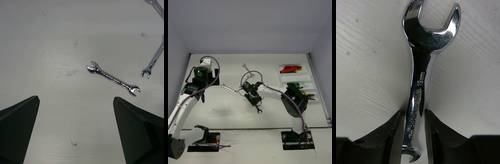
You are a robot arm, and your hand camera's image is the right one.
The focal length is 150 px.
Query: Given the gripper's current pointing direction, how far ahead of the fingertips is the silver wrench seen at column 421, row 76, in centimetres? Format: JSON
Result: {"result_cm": 0.7}
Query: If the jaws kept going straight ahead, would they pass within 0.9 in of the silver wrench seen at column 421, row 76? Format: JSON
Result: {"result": false}
